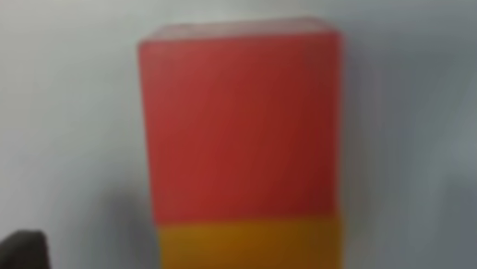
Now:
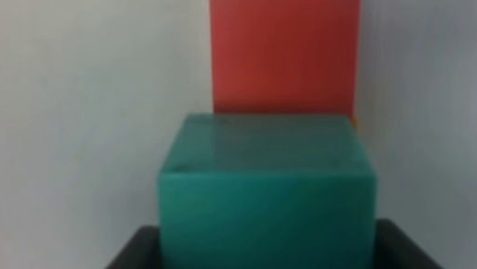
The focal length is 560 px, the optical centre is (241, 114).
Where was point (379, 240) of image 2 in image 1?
on the gripper
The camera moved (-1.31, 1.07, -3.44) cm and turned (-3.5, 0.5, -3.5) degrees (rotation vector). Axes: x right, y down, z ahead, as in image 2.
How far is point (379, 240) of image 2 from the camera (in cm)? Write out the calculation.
Match in image 1: it moves with the camera, so can't triangulate
Depth by eye ≈ 11.2 cm
